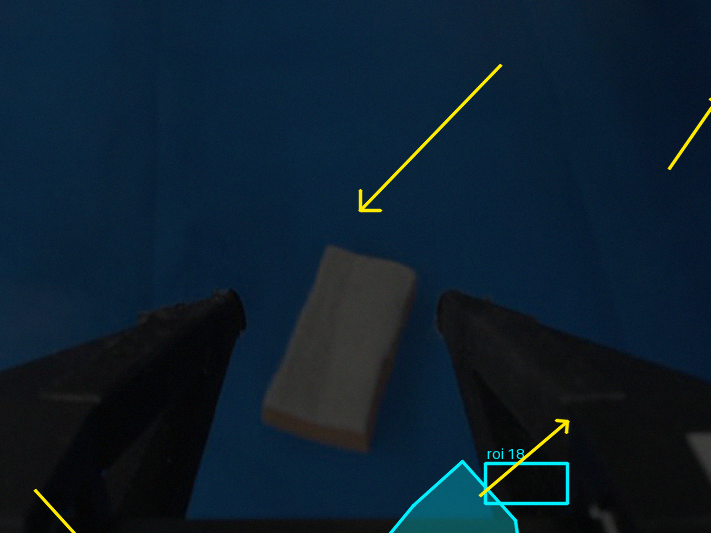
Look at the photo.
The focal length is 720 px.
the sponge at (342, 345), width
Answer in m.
About 0.06 meters
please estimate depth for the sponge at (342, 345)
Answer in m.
About 0.40 meters
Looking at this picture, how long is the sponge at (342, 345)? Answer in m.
About 0.11 meters
